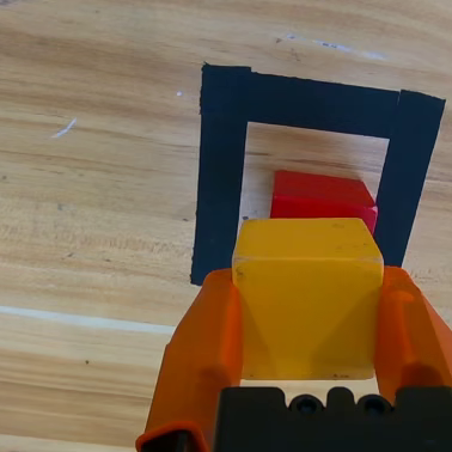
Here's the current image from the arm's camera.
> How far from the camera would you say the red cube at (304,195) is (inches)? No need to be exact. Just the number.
7
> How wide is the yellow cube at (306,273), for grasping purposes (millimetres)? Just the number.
38
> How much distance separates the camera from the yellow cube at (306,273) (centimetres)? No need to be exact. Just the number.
13
